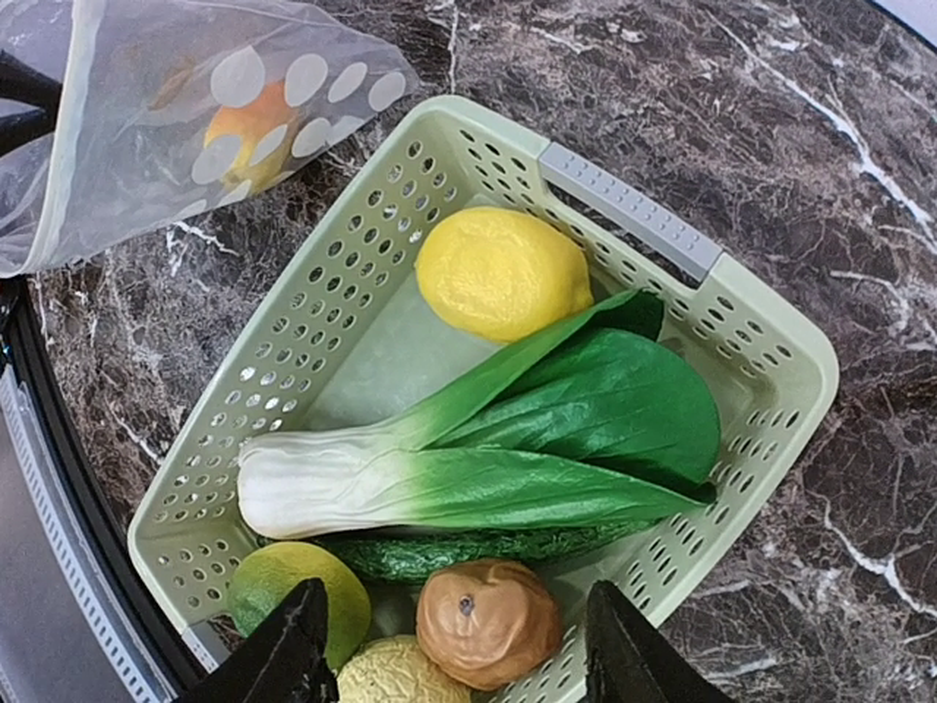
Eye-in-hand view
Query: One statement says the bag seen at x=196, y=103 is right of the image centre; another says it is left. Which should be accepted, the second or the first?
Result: the second
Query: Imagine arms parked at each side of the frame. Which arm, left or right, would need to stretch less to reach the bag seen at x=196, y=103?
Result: left
